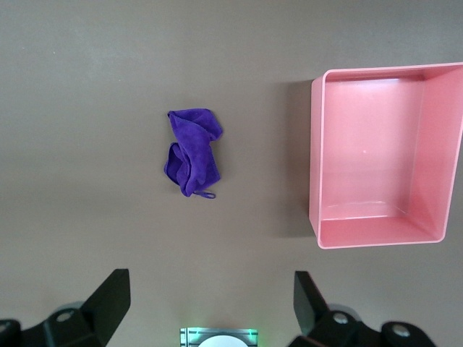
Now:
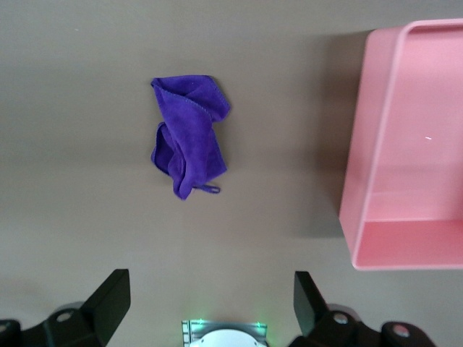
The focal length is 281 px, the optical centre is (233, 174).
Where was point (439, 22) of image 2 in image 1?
[343, 71]
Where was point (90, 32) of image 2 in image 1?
[129, 81]
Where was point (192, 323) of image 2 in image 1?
[189, 332]
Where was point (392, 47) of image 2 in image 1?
[321, 85]
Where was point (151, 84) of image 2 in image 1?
[167, 114]
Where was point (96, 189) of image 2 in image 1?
[118, 197]
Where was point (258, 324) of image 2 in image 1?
[250, 331]
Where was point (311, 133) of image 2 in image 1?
[281, 149]
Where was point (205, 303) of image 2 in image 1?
[202, 307]
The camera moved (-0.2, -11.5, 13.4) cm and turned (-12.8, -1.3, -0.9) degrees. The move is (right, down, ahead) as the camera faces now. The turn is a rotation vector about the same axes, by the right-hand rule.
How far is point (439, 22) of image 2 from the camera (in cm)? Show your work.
Same point in image 1: (343, 71)
Lens distortion: small
Without the rotation = (343, 71) rotated by (12.8, 1.3, 0.9) degrees = (366, -7)
Parallax in x = 366 - 439 = -73 px
Pixels from centre = 366 - 233 = 133 px
Depth = (focal length × move right - pixels from centre × move ahead) / parallax = (281 × (-0.2) - 133 × 13.4) / (-73) = (-56.2 - 1782.2) / (-73) = -1838.4 / (-73) = 25.2 cm
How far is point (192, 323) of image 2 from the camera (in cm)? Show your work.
Same point in image 1: (189, 332)
Lens distortion: small
Without the rotation = (189, 332) rotated by (12.8, 1.3, 0.9) degrees = (197, 257)
Parallax in y = 257 - 323 = -66 px
Pixels from centre = 257 - 174 = 83 px
Depth = (focal length × move down - pixels from centre × move ahead) / parallax = (281 × (-11.5) - 83 × 13.4) / (-66) = (-3231.5 - 1112.2) / (-66) = -4343.7 / (-66) = 65.8 cm
